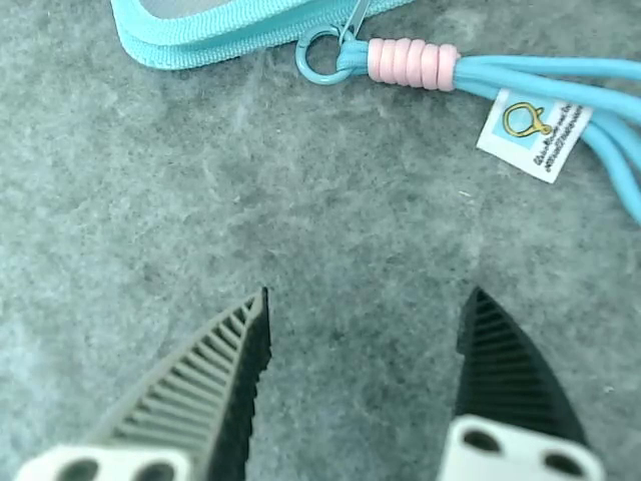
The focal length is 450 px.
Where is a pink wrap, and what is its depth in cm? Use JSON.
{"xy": [413, 62], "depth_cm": 14.7}
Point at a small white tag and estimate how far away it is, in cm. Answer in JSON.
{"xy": [531, 122], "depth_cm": 14.7}
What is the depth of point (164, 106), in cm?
16.6
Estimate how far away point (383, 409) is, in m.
0.139
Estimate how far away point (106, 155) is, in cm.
16.4
